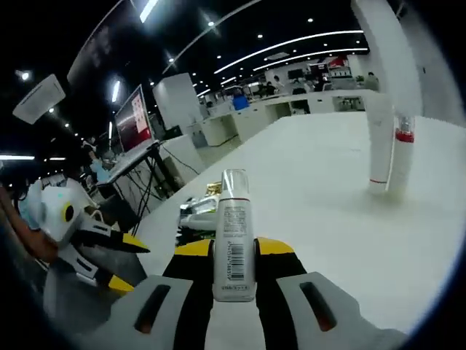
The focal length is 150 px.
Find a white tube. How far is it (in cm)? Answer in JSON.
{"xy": [234, 260], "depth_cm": 8.9}
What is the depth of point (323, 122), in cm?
67.5
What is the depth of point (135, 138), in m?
0.57
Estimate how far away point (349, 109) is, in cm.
283.4
